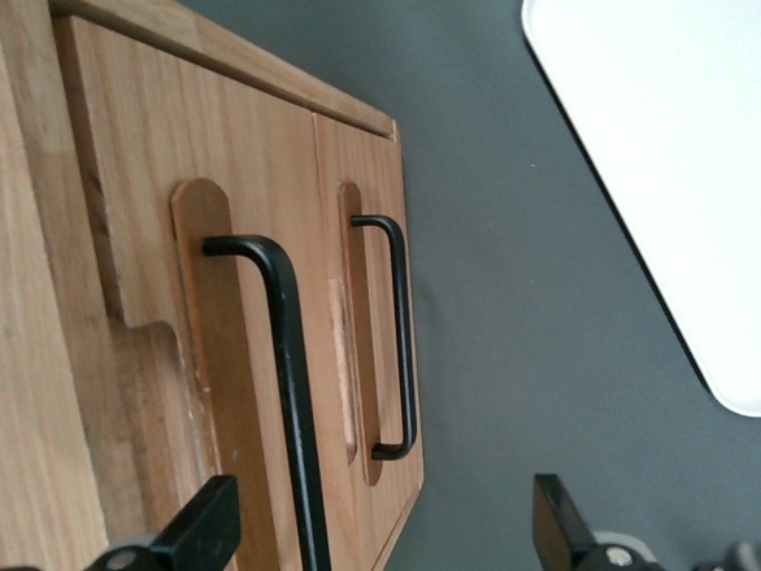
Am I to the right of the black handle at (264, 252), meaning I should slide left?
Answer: Yes
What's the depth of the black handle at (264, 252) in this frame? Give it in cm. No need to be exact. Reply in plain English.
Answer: In camera coordinates, the black handle at (264, 252) has a depth of 18 cm.
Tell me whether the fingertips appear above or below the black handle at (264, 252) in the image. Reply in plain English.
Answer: In the image, the fingertips are below the black handle at (264, 252).
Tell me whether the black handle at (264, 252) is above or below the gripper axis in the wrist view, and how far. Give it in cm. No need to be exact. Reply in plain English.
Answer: The gripper's vertical error to the black handle at (264, 252), expressed in its own frame, is 7 cm up.
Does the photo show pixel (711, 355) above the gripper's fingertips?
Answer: Yes.
